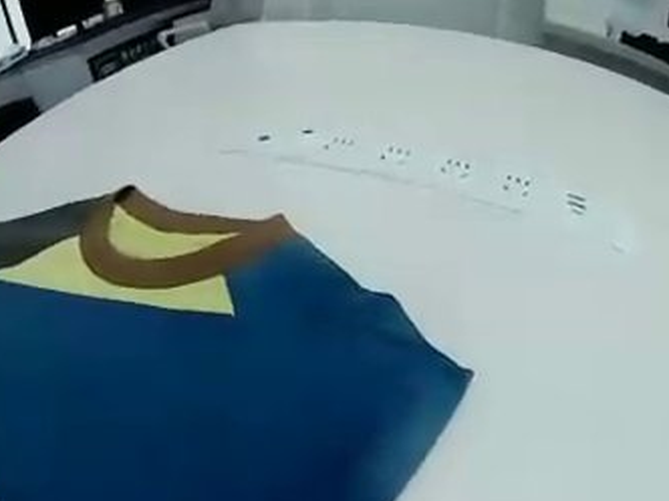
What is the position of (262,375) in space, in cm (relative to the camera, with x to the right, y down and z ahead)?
(-2.7, 4.7, 15.3)

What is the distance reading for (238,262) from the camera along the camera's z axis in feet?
0.670

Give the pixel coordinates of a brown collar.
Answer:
[168, 240]

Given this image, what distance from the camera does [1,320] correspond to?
182 millimetres

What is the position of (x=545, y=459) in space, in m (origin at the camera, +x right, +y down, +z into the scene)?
(0.078, 0.069, 0.124)

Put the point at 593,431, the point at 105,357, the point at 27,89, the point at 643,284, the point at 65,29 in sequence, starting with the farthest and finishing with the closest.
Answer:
the point at 65,29 → the point at 27,89 → the point at 643,284 → the point at 105,357 → the point at 593,431

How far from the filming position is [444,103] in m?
0.383

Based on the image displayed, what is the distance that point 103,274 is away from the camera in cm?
20.5

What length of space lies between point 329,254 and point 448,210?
0.079m

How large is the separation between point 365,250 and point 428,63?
0.399m

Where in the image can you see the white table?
(667, 381)

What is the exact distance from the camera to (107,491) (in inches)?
4.49

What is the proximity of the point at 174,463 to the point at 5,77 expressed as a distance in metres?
2.687

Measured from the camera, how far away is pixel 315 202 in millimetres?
250

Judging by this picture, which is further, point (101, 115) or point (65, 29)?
point (65, 29)

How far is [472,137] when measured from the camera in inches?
12.59

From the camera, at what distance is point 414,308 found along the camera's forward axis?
0.595 feet

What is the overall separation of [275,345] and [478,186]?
6.75 inches

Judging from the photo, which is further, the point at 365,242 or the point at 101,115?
the point at 101,115
